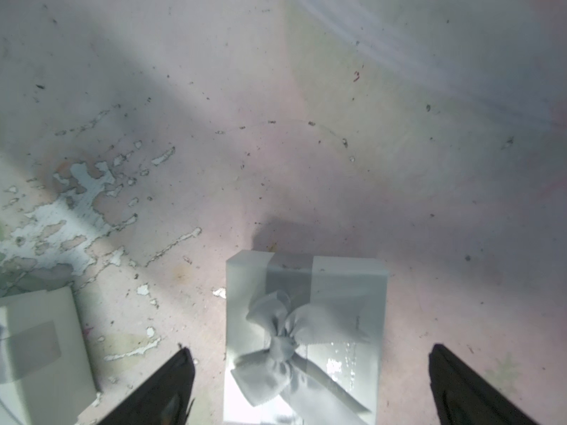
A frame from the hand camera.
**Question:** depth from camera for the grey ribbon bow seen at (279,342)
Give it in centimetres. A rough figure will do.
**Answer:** 10

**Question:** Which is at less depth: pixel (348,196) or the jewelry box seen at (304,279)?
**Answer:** jewelry box seen at (304,279)

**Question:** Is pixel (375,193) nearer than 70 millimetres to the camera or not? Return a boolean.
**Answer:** False

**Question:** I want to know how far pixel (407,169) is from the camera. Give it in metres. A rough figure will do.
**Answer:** 0.13

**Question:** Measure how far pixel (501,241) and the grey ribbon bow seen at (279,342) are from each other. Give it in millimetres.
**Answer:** 133

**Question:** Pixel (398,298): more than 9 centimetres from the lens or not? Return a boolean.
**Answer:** True

